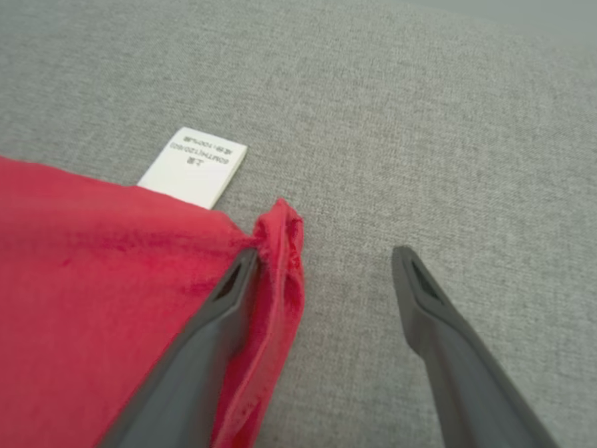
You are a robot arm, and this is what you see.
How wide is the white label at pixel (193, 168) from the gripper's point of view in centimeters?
~2.8cm
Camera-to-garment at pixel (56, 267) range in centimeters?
~9.6cm
